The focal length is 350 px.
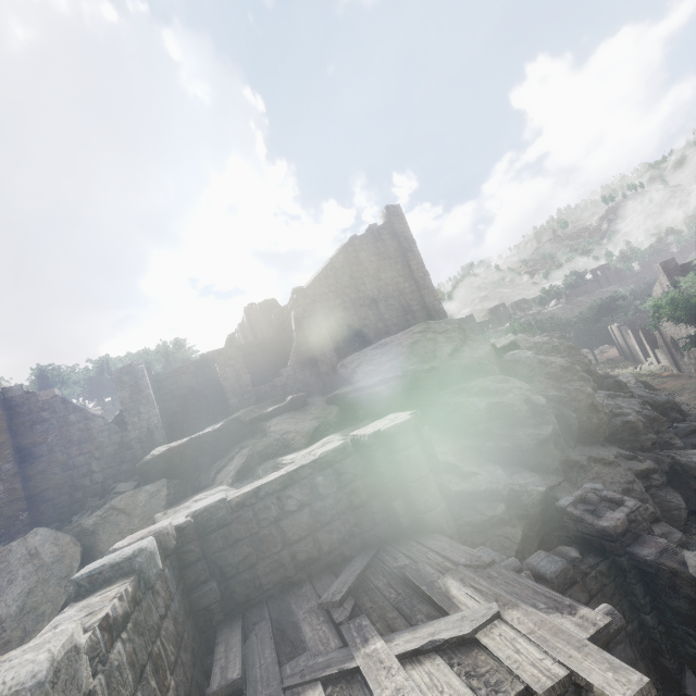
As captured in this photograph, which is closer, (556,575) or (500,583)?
(500,583)

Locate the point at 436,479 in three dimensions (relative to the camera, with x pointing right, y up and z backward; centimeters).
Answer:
(184, -271, -721)

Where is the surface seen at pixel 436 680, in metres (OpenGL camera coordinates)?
(0.86, -3.22, -3.37)

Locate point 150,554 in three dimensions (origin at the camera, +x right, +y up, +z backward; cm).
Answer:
(-235, -245, -414)

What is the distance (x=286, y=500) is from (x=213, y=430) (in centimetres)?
932

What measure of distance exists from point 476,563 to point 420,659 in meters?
1.78

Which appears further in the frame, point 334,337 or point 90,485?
point 334,337

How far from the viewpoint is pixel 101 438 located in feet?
52.3

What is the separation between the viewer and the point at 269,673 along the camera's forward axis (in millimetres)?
4145

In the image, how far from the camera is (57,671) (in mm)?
1993

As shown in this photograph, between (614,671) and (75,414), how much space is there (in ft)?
63.9

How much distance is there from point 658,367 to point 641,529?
49800 mm

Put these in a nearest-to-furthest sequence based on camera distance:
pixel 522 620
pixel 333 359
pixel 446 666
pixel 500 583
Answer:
pixel 446 666 < pixel 522 620 < pixel 500 583 < pixel 333 359

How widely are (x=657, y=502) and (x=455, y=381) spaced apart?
9.18 meters

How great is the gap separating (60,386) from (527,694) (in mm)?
77438

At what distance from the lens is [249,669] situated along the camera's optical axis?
14.2 feet

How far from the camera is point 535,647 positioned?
341 centimetres

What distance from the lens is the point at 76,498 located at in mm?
15031

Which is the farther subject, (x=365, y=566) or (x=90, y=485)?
(x=90, y=485)

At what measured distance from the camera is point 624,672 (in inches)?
115

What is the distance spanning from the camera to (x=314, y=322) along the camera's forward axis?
21219mm

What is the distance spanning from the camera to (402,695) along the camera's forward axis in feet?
10.7

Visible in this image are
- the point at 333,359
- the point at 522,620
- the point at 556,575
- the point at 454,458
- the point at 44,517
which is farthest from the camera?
the point at 333,359
